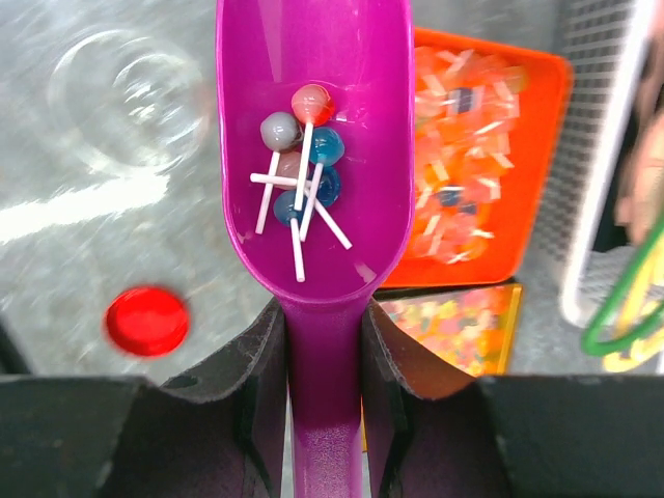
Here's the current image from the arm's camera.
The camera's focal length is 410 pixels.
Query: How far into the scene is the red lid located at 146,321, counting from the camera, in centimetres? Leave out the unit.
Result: 33.6
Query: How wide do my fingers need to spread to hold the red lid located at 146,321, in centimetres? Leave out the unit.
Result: 6.7
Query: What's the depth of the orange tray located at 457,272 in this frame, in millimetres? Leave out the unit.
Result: 369
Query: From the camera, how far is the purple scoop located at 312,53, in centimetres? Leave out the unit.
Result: 13.3
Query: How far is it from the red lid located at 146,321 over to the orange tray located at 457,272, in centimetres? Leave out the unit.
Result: 27.3
